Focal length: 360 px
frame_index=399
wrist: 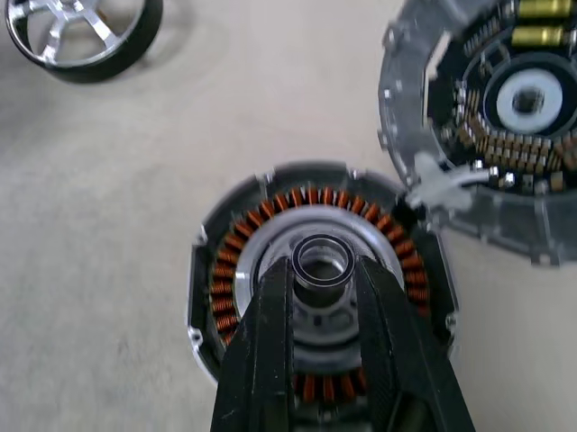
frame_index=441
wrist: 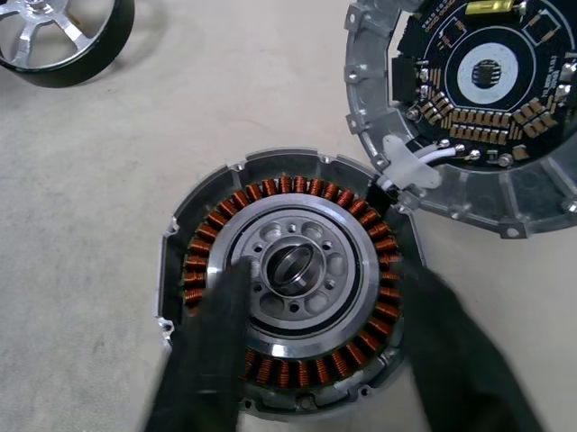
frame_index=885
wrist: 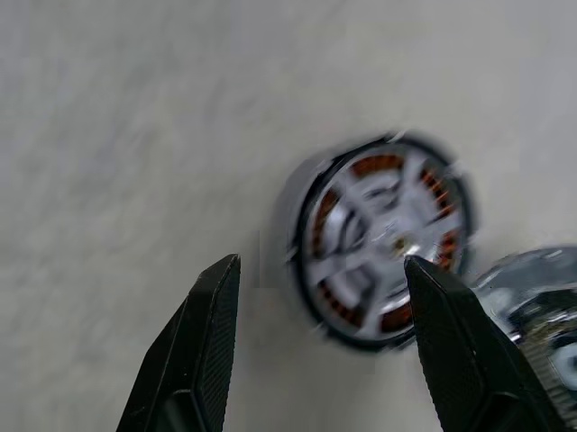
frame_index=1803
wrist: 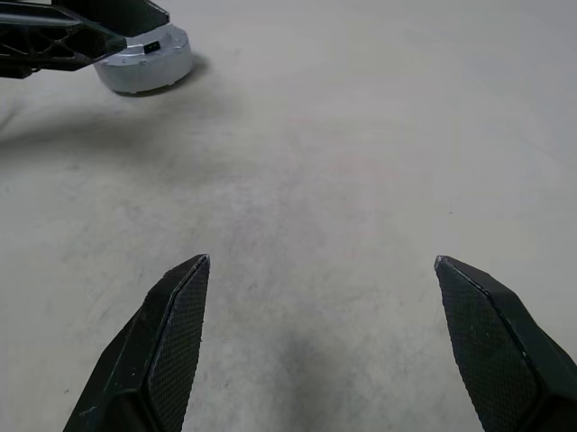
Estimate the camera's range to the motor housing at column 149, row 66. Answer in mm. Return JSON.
{"result_mm": 253}
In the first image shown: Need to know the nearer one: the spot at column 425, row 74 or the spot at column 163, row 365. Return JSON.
{"result": "spot at column 425, row 74"}
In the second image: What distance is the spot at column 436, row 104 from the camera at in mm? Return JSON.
{"result_mm": 101}
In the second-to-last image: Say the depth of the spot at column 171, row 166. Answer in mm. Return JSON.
{"result_mm": 138}
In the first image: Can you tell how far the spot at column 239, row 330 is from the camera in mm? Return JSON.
{"result_mm": 74}
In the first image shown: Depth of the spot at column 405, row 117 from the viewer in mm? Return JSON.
{"result_mm": 112}
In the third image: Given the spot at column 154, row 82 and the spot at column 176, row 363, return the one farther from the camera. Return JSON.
{"result": "spot at column 154, row 82"}
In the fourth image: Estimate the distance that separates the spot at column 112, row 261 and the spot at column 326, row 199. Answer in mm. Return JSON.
{"result_mm": 120}
